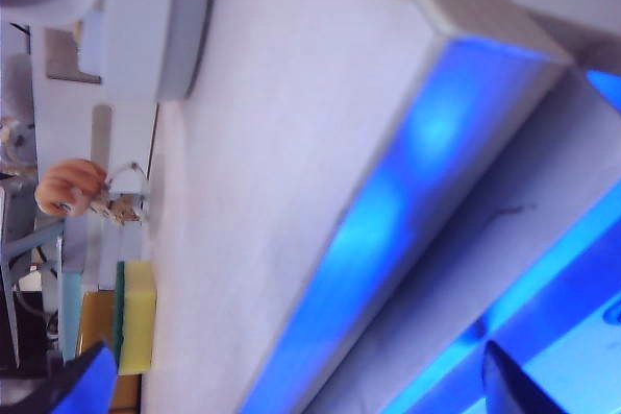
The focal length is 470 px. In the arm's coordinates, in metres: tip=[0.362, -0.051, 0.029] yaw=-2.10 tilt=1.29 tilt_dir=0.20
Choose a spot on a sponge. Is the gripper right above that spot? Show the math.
Sponge: pixel (135, 301)
Going straight down, the gripper lands at: (425, 343)
Error right in the picture: about -0.352 m
Error up in the picture: about -0.004 m
Picture right, in the arm's axes = (cos(yaw), sin(yaw)) = (cos(-2.10), sin(-2.10)) = (-0.505, -0.863)
Picture up, in the arm's axes = (-sin(yaw), cos(yaw)) = (0.863, -0.505)
Move = error right * picture right + error up * picture up = -0.352 * (-0.505, -0.863) + (-0.004) * (0.863, -0.505) = (0.174, 0.306) m
Target = tip + move = (0.362, -0.051) + (0.174, 0.306) = (0.536, 0.255) m
Distance to move = sqrt(0.174^2 + 0.306^2) = 0.352 m
Lined up (within 0.02 m)? 0.352 >= 0.02, so no
